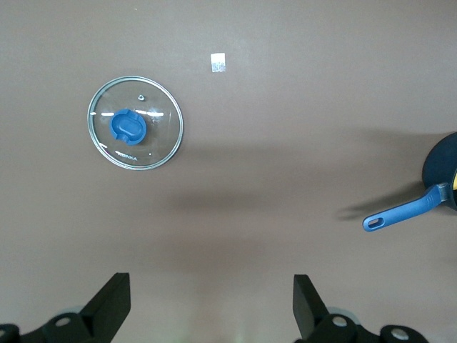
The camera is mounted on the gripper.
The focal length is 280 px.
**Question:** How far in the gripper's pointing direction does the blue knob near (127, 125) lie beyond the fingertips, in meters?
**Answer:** 0.306 meters.

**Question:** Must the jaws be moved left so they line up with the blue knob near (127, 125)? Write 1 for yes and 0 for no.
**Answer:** 1

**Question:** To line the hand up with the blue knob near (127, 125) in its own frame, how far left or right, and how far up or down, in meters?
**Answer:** Left: 0.162 meters, then up: 0.118 meters.

